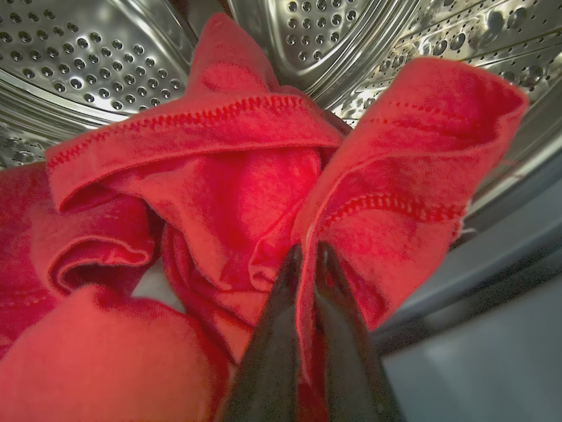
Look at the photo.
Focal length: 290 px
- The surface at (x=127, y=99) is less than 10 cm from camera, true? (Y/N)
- N.
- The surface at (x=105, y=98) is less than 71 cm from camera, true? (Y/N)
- Y.
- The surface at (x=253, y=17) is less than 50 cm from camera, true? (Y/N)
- Y.
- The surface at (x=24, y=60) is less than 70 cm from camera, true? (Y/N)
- Y.
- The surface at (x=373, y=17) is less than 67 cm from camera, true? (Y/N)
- Y.
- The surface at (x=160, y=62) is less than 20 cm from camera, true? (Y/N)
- N.
